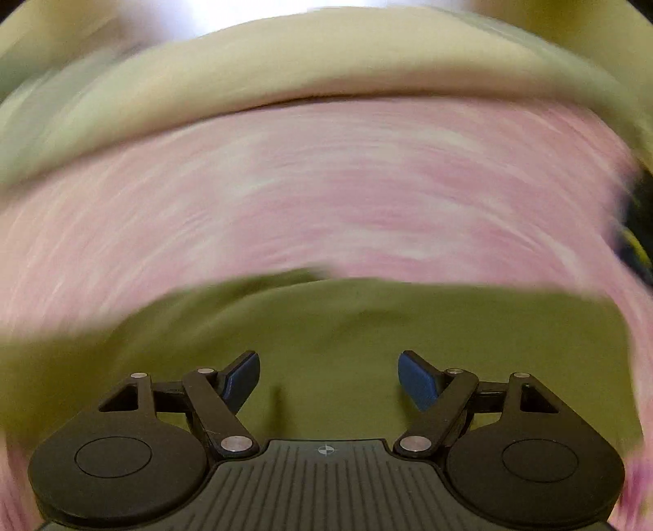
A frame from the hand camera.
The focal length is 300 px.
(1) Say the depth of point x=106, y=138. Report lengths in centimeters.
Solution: Around 43.9 cm.
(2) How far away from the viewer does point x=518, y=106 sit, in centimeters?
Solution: Looks like 43.9 cm.
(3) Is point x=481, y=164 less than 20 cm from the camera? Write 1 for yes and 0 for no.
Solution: 0
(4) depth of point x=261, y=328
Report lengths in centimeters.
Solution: Its depth is about 20.9 cm.
